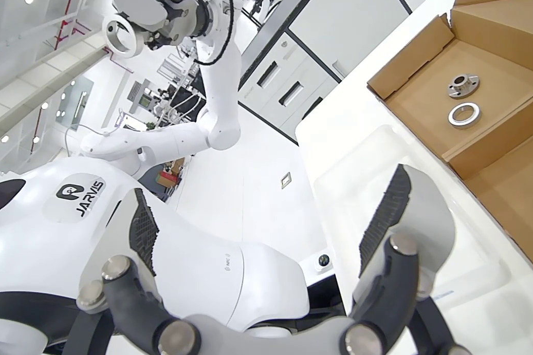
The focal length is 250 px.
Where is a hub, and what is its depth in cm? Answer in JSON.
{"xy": [463, 84], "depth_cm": 45.1}
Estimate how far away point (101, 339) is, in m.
0.075
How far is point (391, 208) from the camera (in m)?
0.087
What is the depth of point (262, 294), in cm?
50.2
